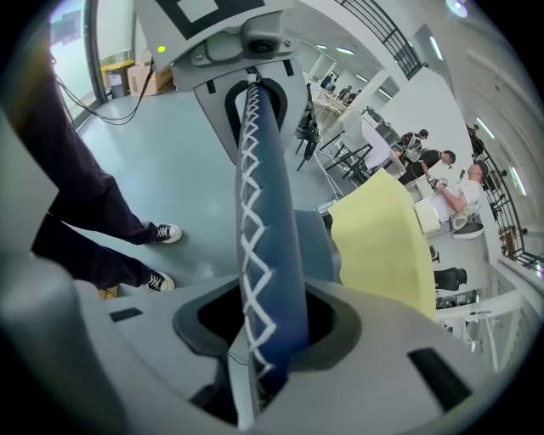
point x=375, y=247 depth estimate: 0.48m.
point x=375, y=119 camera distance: 2.72m.
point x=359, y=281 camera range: 0.53m.
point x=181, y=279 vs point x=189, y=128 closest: Point x=181, y=279.
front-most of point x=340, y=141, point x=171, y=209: Point x=171, y=209.
